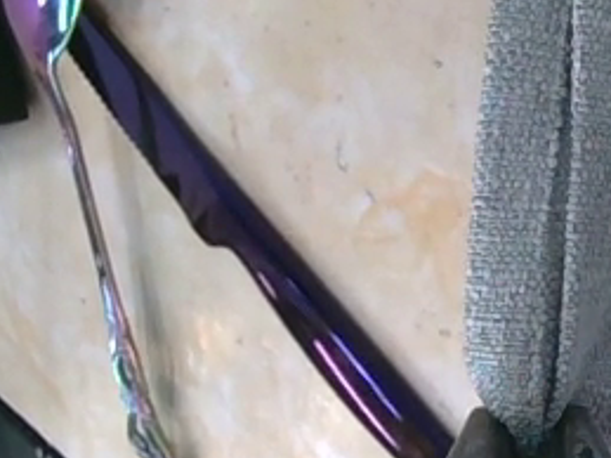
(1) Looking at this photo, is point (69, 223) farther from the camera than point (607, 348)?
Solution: Yes
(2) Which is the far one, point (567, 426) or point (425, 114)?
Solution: Point (425, 114) is more distant.
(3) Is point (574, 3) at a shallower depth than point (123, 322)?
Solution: Yes
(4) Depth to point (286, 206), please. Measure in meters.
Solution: It's 0.264 meters away.
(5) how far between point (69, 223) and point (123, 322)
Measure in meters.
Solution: roughly 0.049 meters
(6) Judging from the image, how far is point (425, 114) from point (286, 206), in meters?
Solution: Estimated: 0.057 meters.
